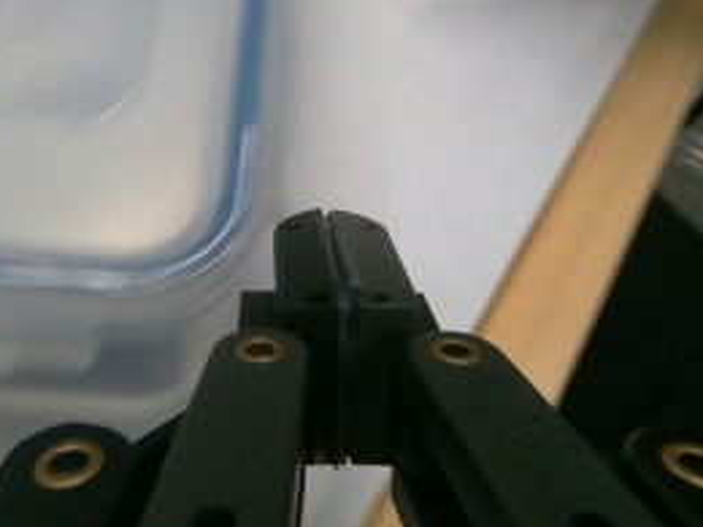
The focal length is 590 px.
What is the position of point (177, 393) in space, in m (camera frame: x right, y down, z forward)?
(-0.041, 0.031, 0.134)

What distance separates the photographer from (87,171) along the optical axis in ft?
0.528

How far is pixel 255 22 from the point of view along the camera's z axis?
20.5 centimetres

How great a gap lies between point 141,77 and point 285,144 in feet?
0.170

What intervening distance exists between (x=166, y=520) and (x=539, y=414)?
41mm

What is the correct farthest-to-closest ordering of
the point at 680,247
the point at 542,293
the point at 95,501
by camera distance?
the point at 680,247 → the point at 542,293 → the point at 95,501

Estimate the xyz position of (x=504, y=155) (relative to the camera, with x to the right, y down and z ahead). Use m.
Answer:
(0.050, -0.036, 0.202)

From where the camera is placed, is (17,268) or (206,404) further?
(17,268)

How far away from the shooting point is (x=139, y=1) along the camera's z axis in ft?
0.657

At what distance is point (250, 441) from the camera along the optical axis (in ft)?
0.199

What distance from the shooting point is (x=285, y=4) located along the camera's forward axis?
215 millimetres

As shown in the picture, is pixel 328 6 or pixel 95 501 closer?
pixel 95 501

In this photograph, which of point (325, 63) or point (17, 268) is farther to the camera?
point (325, 63)

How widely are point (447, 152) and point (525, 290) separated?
0.052m

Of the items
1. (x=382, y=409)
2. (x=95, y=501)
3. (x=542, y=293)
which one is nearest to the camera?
(x=95, y=501)

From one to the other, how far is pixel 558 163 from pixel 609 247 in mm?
32

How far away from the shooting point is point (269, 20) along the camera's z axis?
0.680 ft

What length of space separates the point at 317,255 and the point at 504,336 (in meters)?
0.085

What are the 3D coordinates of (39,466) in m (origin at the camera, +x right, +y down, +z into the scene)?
(-0.033, 0.021, 0.057)

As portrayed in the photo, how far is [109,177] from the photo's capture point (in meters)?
0.162

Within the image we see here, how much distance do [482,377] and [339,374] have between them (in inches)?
0.83

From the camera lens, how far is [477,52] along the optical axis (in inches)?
8.83

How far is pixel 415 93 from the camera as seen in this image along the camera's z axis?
207 millimetres
